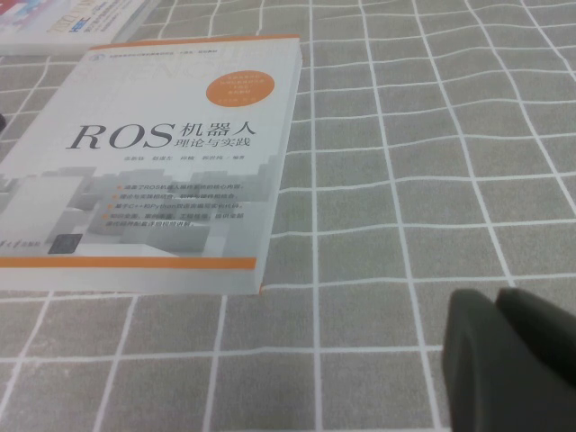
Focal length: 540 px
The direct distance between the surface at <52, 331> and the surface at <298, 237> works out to 5.1 inches.
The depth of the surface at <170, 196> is 11.5 inches.
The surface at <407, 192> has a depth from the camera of 11.8 inches.
